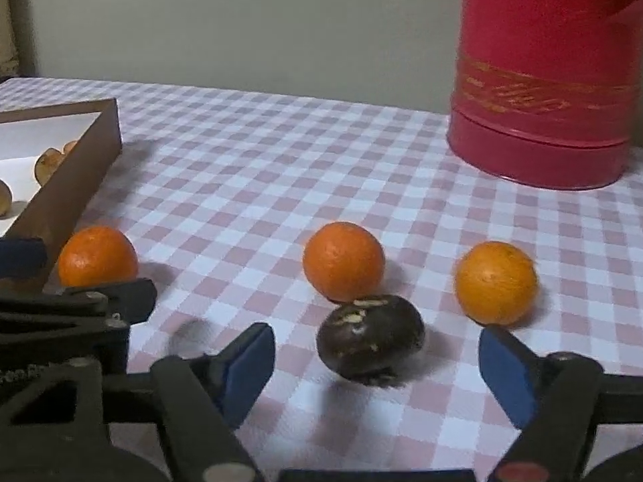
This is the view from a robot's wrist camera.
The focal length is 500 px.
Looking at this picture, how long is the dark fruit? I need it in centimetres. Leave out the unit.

4.1

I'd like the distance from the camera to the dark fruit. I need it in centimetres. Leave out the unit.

17.4

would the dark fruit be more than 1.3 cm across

yes

